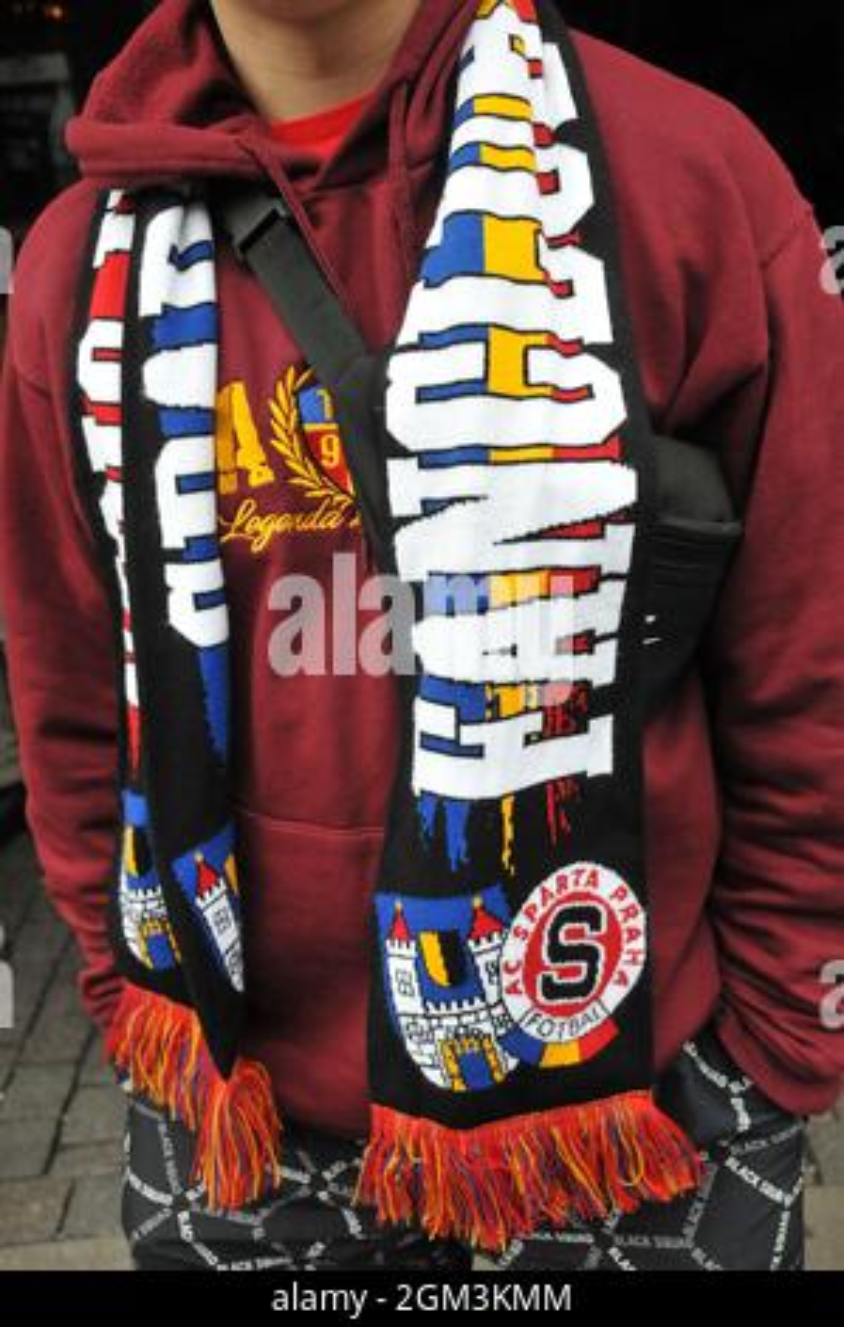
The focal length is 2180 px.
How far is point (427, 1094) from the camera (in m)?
1.313
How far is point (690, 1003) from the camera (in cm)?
139.1
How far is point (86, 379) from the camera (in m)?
1.333
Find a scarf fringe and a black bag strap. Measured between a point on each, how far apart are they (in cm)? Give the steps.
Scarf fringe: at (526, 1170), depth ≈ 132.4 cm
Black bag strap: at (314, 334), depth ≈ 127.2 cm
Offset across the image ≈ 51.6 cm
Depth offset = 132.4 − 127.2 = 5.2 cm
Straight-line distance = √(offset across the image² + depth offset²) = √(51.6² + 5.2²) = 51.9 cm
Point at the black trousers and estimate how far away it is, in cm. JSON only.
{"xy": [351, 1235], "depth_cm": 145.4}
